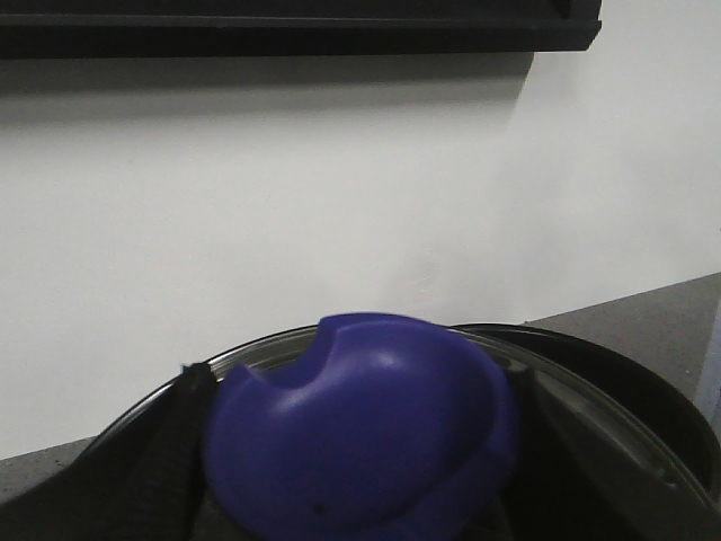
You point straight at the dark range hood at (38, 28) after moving 0.171 meters left and 0.077 meters up.
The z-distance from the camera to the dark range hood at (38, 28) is 0.304 meters.
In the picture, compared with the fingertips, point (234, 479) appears lower.
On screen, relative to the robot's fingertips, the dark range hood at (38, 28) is higher.
